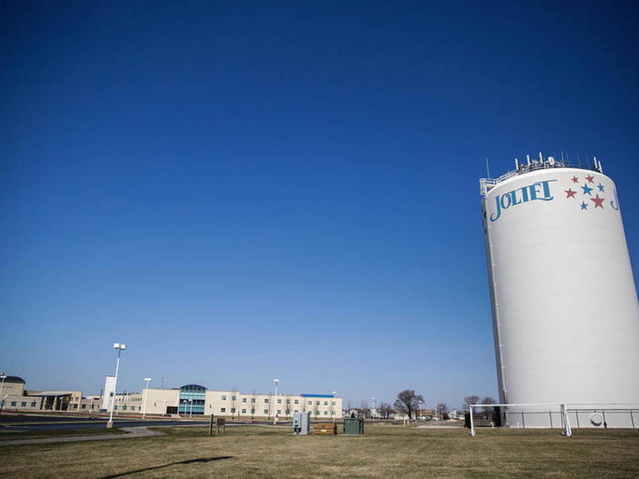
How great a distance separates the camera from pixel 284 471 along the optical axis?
48.2ft

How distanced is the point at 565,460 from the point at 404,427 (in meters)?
47.7

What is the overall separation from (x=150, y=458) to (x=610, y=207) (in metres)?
46.7

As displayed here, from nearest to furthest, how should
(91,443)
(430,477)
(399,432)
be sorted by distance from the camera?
(430,477) → (91,443) → (399,432)

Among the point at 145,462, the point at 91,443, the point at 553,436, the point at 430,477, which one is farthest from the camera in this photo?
the point at 553,436

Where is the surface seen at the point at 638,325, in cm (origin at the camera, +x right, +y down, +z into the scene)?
(2974, 801, 4260)

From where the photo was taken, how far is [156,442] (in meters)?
26.2

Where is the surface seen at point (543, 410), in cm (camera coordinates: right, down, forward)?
(2035, 1558, 4157)

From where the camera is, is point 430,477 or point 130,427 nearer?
point 430,477

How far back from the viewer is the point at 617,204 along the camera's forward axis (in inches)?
1842

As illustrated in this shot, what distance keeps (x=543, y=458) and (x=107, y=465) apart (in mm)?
16210

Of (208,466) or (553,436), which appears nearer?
(208,466)

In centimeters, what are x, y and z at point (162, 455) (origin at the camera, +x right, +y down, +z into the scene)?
(-661, 907, 1922)

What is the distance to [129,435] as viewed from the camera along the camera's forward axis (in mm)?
32120

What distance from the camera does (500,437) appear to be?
3144 centimetres

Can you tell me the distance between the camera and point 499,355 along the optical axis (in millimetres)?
48629

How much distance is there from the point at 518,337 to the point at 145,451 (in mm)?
36695

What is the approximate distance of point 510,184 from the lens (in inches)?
1970

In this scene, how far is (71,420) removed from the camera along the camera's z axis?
56.4 meters

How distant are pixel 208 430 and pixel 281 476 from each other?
105 feet

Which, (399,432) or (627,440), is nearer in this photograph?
(627,440)

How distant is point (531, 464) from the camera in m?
16.3

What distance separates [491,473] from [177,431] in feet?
107
